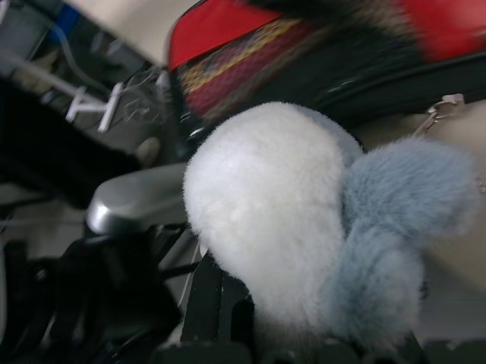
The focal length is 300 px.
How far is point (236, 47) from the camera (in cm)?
15.4
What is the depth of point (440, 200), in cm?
4.9
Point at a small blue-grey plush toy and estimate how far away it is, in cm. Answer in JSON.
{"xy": [323, 225], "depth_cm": 5.6}
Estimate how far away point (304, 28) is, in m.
0.14
